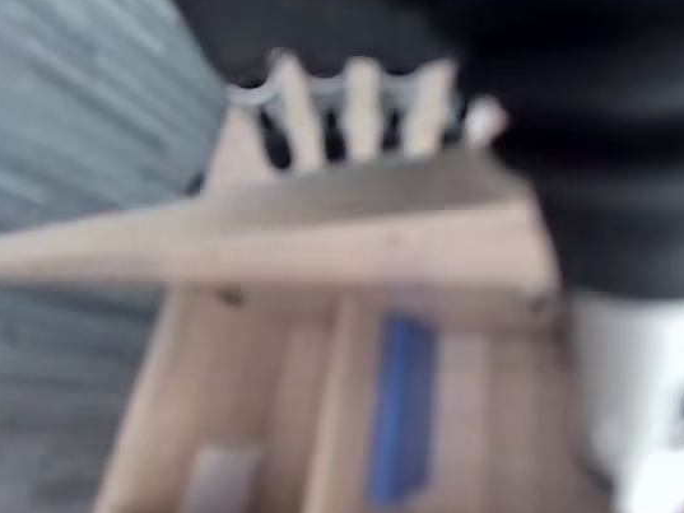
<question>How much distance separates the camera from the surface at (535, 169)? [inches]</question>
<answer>3 inches from the camera.</answer>
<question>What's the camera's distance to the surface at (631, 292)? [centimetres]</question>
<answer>It's roughly 8 centimetres from the lens.</answer>
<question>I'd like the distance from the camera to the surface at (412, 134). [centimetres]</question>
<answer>18 centimetres from the camera.</answer>
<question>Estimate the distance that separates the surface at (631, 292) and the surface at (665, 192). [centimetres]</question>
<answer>My estimate is 3 centimetres.</answer>
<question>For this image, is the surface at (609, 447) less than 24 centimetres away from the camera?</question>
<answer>Yes</answer>
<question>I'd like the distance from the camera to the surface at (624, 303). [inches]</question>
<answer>Roughly 3 inches.</answer>
